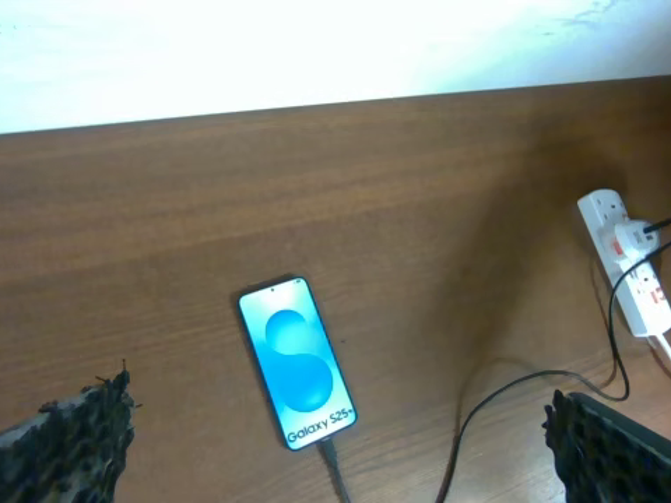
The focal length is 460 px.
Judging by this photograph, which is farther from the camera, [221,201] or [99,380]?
[221,201]

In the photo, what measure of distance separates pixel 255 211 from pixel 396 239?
0.547ft

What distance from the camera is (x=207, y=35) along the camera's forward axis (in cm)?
40.7

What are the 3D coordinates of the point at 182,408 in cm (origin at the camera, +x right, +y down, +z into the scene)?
(-14.0, 14.4, 41.8)

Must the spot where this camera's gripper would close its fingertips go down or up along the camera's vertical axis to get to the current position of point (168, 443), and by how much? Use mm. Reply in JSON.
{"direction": "down", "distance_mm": 137}

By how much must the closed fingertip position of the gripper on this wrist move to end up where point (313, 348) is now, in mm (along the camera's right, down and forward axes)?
(-24, 64, 365)

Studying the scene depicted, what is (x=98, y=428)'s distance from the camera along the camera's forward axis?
0.08 meters

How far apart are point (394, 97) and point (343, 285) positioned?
27.3cm

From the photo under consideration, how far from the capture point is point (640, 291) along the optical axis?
591 mm

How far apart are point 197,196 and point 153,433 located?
0.770 feet

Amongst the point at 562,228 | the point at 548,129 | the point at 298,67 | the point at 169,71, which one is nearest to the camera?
the point at 169,71

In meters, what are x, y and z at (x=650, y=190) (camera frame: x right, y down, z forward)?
(0.502, -0.097, 0.702)

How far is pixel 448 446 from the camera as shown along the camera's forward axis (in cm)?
47.7

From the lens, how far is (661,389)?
0.58 m

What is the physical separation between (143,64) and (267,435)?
363mm

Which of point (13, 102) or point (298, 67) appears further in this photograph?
point (298, 67)

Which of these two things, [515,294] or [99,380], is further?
[515,294]

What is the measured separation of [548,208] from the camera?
0.62m

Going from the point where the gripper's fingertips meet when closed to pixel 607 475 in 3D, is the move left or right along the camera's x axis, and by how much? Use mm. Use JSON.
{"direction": "right", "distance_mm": 46}

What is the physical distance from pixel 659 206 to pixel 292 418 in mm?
653

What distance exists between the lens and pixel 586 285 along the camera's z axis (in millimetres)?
601

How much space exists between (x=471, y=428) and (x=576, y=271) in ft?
0.88

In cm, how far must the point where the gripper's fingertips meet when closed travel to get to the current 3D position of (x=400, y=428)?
40.8

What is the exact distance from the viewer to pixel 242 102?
0.52m

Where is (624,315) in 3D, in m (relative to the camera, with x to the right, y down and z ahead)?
(0.395, 0.087, 0.603)

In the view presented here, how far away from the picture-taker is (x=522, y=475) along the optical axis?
19.30 inches

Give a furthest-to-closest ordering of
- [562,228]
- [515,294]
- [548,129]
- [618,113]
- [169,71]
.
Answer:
[618,113] → [548,129] → [562,228] → [515,294] → [169,71]
